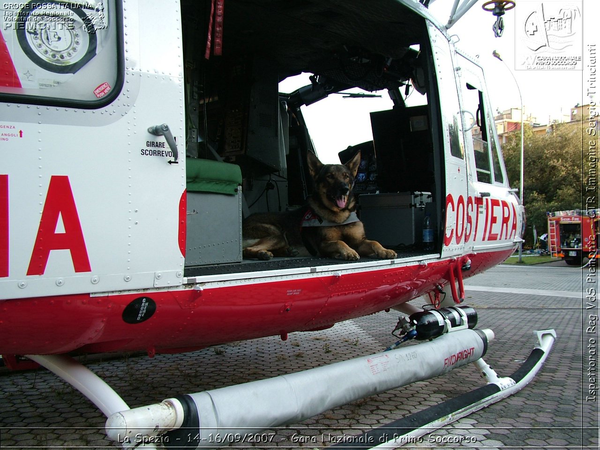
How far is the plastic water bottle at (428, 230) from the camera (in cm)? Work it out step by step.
Edge pixels: (428, 215), (427, 250)
Physical size: about 35.3 cm
Size in the image = sqrt((428 - 427)^2 + (250 - 215)^2) = 35 px
Focal length: about 480 px
Depth = focal length * physical size / size in the image = 480 * 35.3 / 35 = 484.1 cm
